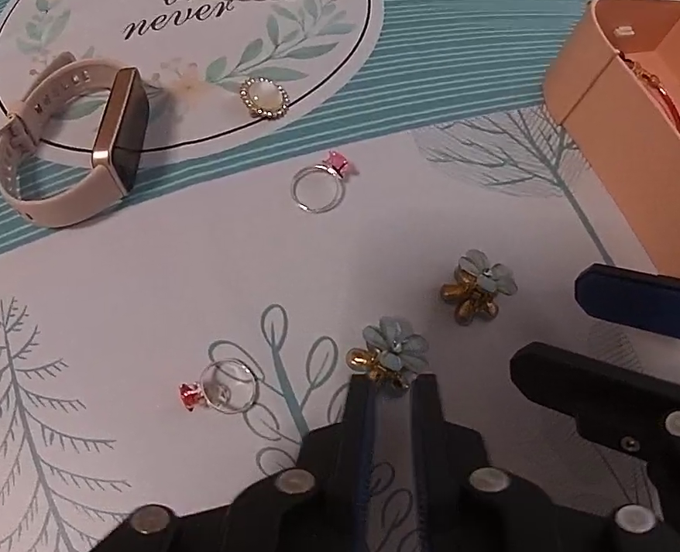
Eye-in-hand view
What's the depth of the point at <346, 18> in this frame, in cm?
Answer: 20 cm.
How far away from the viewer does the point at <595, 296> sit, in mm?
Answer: Roughly 136 mm.
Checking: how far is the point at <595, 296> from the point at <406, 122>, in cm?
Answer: roughly 10 cm
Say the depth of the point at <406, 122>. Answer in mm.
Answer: 178 mm, roughly.
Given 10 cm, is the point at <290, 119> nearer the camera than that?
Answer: No
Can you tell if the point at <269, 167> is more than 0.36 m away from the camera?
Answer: No
